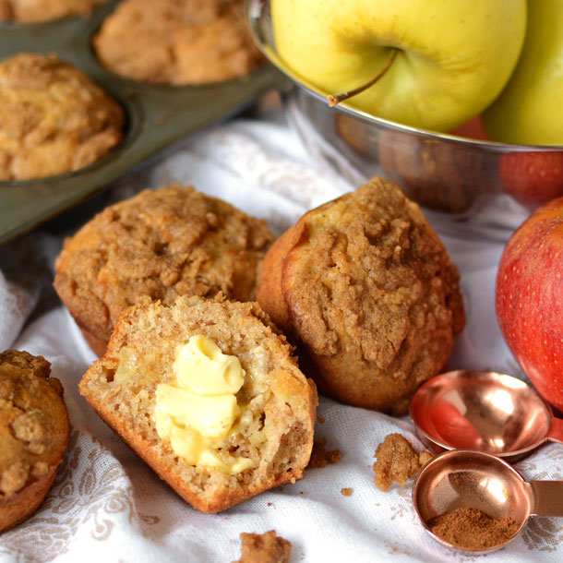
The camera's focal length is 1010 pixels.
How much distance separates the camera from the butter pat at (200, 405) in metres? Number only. 0.270
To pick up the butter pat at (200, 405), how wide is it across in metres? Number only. 0.022
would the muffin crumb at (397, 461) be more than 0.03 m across no
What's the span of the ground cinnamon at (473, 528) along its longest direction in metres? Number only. 0.024
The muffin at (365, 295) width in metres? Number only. 0.065
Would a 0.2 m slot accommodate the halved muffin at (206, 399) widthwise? yes
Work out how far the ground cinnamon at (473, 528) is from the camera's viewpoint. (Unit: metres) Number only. 0.273
